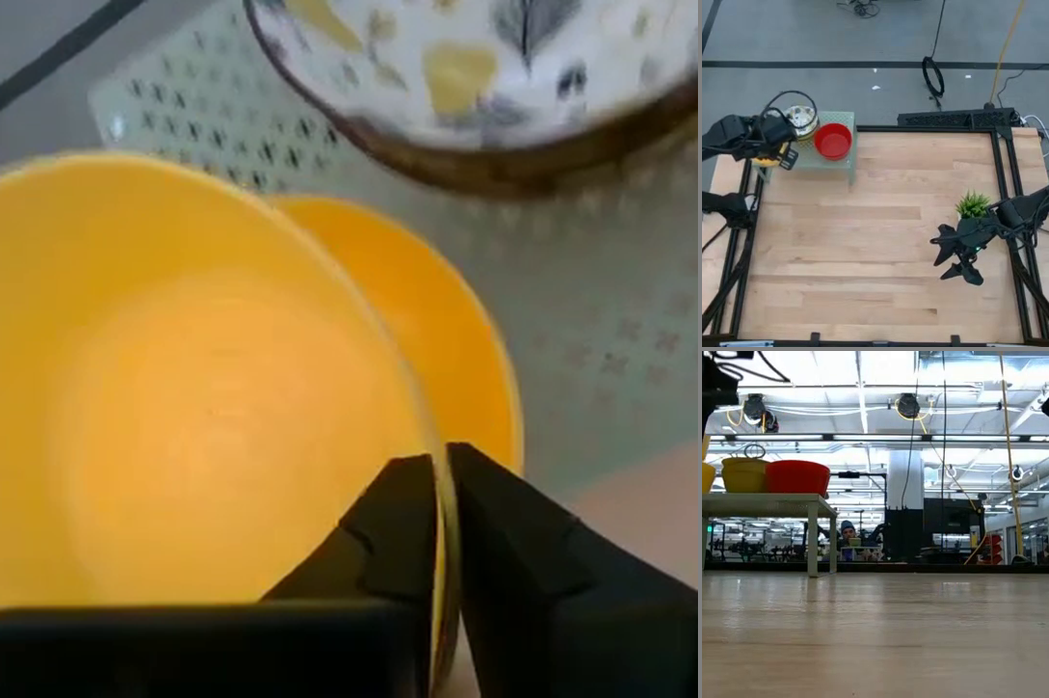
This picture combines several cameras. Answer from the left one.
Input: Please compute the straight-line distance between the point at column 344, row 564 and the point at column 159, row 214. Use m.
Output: Around 0.074 m
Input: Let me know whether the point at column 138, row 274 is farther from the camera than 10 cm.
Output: Yes
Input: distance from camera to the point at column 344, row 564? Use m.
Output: Around 0.065 m
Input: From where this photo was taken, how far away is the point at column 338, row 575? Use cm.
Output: Around 6.3 cm
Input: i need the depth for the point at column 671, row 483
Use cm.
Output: Around 29.0 cm
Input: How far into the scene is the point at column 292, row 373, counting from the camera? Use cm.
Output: Around 12.7 cm
